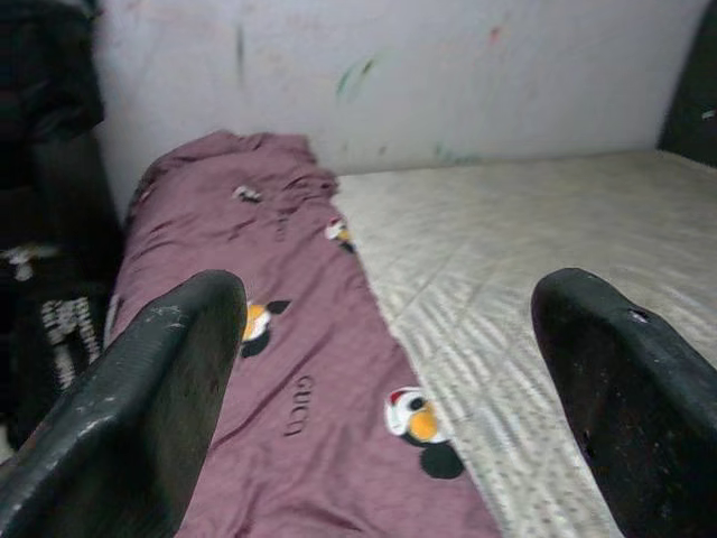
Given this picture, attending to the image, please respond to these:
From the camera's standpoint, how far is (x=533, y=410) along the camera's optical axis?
0.576 meters

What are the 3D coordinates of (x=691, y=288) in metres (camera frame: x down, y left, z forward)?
(0.036, -0.600, 0.821)

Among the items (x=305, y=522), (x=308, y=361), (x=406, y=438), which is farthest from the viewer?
(x=308, y=361)

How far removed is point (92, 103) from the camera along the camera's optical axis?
877 mm

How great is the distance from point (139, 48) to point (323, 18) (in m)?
0.443

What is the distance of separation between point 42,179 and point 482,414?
0.861m

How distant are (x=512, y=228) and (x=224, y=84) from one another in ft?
2.583

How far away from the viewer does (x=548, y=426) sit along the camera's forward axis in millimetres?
555

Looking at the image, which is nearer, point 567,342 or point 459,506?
point 567,342

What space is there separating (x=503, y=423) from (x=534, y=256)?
45.3cm

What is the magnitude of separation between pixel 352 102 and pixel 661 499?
1.284 meters

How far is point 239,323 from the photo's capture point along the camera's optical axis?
102mm

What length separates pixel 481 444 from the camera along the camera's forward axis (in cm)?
53.3

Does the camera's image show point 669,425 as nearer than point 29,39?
Yes

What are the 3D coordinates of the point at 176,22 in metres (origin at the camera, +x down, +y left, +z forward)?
(-0.570, 0.428, 1.052)

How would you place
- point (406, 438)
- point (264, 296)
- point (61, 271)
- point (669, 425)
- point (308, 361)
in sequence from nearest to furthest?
point (669, 425), point (406, 438), point (308, 361), point (264, 296), point (61, 271)

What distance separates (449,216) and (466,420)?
2.003 feet

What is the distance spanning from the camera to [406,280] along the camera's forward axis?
83.5 centimetres

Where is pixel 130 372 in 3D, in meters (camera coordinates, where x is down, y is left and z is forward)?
(0.014, 0.031, 0.061)

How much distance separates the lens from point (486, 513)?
45.1 cm

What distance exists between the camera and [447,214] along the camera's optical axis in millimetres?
1088

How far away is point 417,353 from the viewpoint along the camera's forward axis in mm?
667
